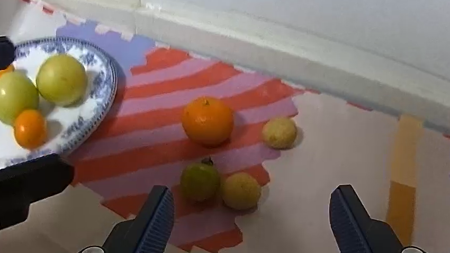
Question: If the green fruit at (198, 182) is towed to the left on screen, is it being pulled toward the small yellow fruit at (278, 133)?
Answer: no

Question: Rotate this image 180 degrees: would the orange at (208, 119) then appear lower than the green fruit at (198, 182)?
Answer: yes

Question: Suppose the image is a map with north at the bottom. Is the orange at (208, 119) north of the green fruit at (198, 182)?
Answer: no

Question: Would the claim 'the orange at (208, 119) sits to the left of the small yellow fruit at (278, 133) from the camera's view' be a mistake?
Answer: no

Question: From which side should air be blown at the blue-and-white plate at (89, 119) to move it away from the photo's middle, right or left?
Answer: right

